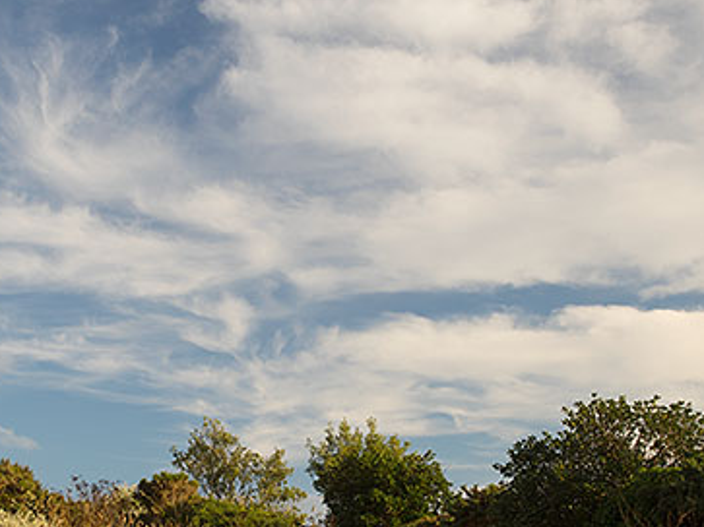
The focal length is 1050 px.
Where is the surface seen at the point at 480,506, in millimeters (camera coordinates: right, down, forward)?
(1841, 3586, 15581)

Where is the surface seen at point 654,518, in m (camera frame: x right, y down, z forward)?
(3.39, 2.91, 12.27)

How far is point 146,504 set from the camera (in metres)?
16.6

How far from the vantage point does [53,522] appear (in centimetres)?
1362

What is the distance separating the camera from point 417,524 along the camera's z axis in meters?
16.9

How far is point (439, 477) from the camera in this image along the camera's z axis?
689 inches

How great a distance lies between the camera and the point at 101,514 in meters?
14.6

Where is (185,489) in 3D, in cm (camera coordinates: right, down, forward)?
(-280, 379, 1724)

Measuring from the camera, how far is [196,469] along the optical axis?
2907 centimetres

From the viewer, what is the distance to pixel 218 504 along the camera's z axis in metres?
16.1

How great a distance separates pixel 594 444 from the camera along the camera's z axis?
13.9m

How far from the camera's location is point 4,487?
15.9 metres
